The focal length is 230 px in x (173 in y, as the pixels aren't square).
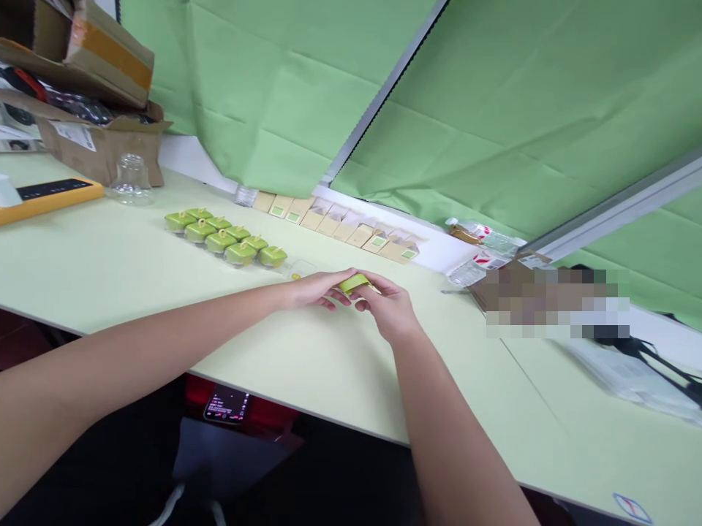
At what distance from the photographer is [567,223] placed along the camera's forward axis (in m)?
0.845

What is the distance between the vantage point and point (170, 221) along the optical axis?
1.169 ft

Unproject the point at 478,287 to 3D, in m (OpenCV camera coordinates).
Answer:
(0.369, 0.095, 0.790)

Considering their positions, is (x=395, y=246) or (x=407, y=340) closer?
(x=407, y=340)

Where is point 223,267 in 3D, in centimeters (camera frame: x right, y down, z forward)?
(-22.6, 1.0, 37.4)

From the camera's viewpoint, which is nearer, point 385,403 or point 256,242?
point 385,403

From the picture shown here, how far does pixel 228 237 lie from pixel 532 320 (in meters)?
0.844

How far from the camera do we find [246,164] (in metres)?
0.531

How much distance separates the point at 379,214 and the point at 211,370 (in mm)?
630

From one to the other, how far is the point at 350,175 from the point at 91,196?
2.066 feet

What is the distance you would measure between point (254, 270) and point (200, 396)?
13.38 inches

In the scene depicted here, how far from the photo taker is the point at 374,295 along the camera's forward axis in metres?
0.348

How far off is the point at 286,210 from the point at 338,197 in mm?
157

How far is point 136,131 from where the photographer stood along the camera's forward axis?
35.6 cm

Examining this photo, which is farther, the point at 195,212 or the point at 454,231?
the point at 454,231

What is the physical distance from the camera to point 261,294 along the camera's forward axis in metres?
0.281

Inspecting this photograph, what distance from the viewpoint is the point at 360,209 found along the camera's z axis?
2.232 ft

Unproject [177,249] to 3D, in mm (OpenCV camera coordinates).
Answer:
(-301, -31, 350)

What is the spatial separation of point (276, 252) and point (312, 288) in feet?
0.489

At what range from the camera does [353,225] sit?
673mm

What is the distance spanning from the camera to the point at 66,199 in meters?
0.296

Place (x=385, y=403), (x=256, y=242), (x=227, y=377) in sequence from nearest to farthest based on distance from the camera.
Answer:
(x=227, y=377) → (x=385, y=403) → (x=256, y=242)

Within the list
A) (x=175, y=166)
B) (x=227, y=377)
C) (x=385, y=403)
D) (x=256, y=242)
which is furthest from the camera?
(x=175, y=166)
